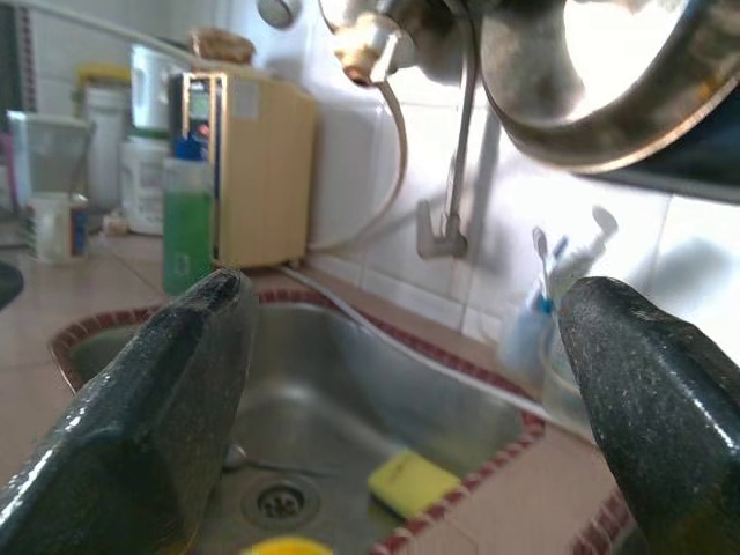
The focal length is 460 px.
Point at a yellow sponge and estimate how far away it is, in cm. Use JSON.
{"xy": [407, 482], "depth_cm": 50.7}
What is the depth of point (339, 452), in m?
0.586
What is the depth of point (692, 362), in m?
0.065
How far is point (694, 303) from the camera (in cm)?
42.2
